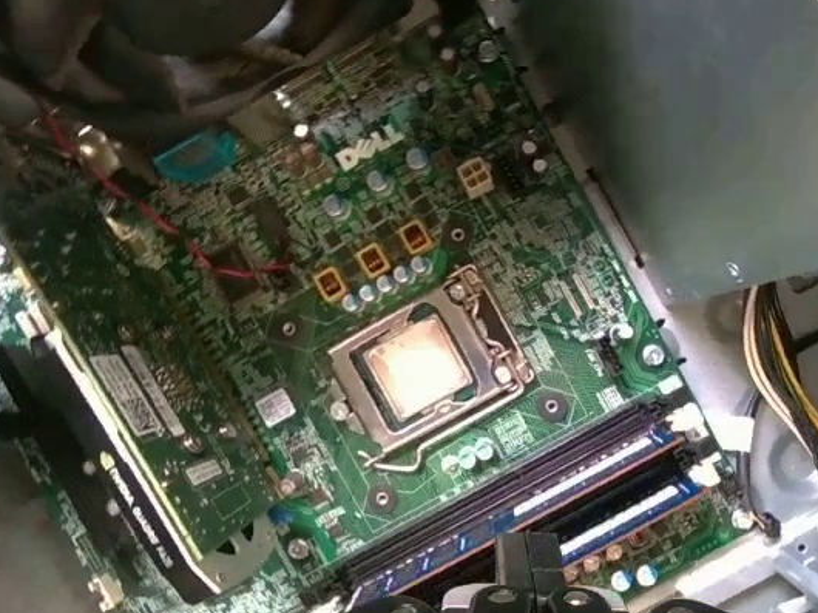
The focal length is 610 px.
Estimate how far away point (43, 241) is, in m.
0.178
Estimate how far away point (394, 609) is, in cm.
10.9
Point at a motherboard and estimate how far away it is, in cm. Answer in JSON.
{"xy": [357, 346], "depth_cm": 23.2}
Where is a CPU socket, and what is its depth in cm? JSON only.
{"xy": [439, 363], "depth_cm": 23.1}
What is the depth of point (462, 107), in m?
0.232
